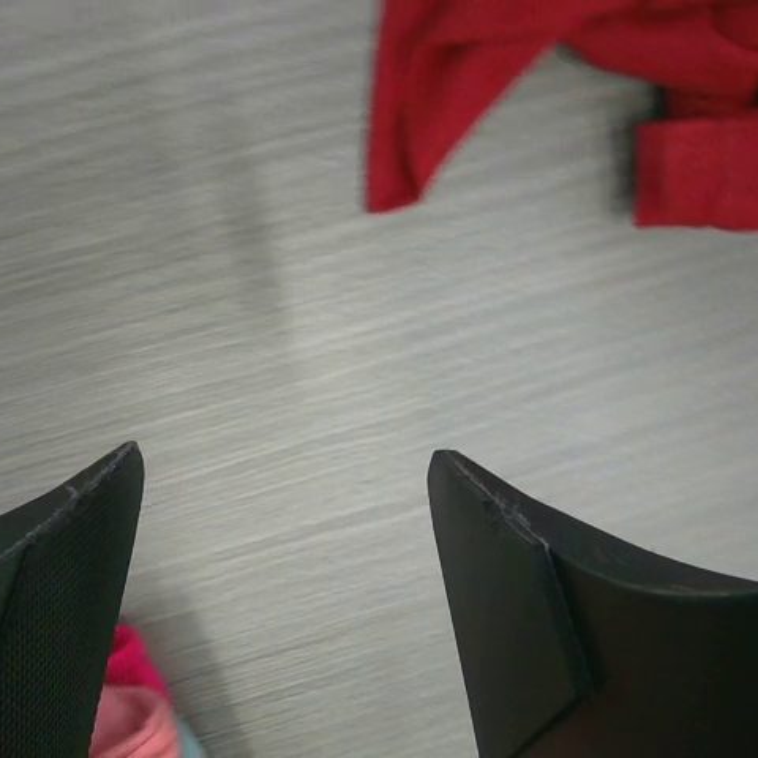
Figure out whether the red cloth located at (719,165) lies left or right of the hand.
From what I can see, right.

The red cloth located at (719,165): still ahead of the fingertips after they advance 3 in in the direction they face?
yes

